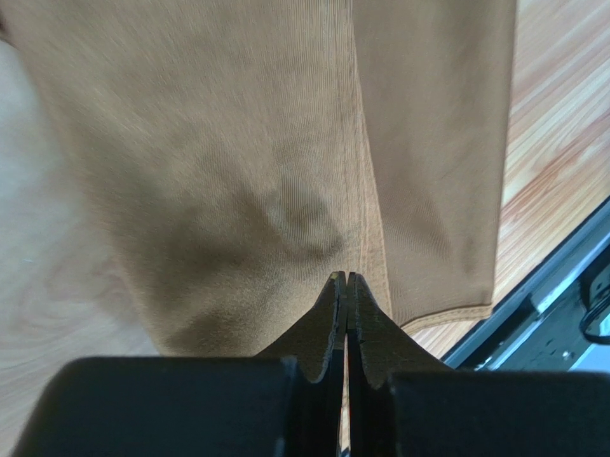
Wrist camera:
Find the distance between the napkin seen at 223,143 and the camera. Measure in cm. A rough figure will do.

Approx. 13cm

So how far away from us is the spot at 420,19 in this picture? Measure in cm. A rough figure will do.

Approx. 15cm

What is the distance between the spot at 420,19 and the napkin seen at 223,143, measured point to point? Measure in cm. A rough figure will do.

Approx. 9cm

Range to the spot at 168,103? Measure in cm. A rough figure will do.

Approx. 12cm

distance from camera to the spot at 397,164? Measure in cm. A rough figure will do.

Approx. 17cm

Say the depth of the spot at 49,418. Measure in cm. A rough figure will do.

Approx. 3cm

